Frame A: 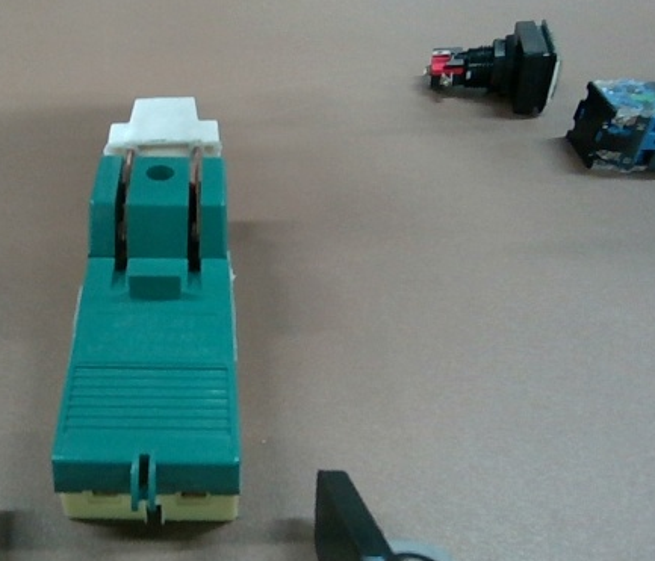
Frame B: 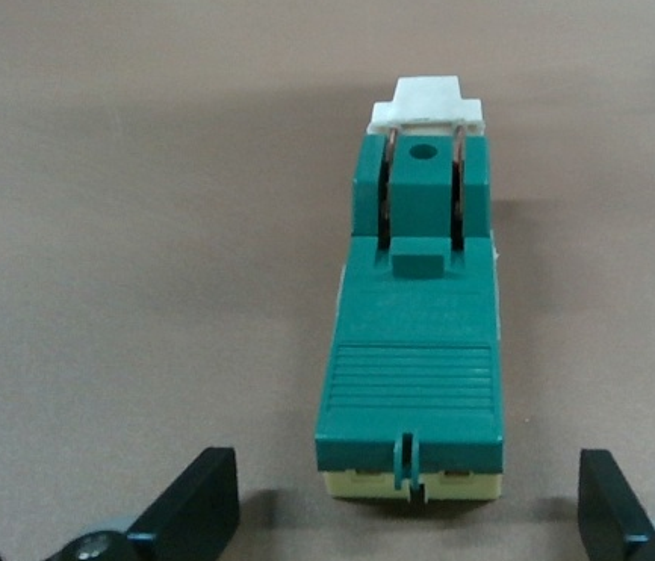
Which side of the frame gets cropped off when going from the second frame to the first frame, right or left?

left

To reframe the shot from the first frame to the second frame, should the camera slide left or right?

left

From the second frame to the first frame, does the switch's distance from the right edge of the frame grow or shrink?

grow

